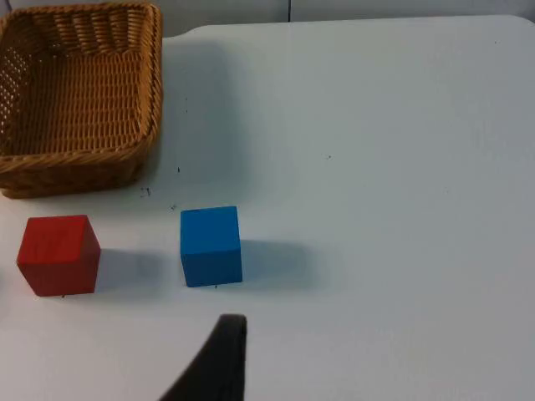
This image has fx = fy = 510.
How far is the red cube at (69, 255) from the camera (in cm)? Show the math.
Actual span ≈ 7.0 cm
Opposite edges: (17, 258), (99, 254)
Span in pixels = √((99 - 17)² + (258 - 254)²) = 82 px
Depth = focal length · actual span / span in pixels = 510 · 7.0 / 82 = 43.5 cm
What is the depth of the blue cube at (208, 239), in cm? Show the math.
Actual span ≈ 6.6 cm
Opposite edges: (206, 209), (213, 284)
Span in pixels = √((213 - 206)² + (284 - 209)²) = 75 px
Depth = focal length · actual span / span in pixels = 510 · 6.6 / 75 = 44.9 cm
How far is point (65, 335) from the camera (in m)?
0.422
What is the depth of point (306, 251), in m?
0.476
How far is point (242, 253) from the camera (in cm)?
47.5
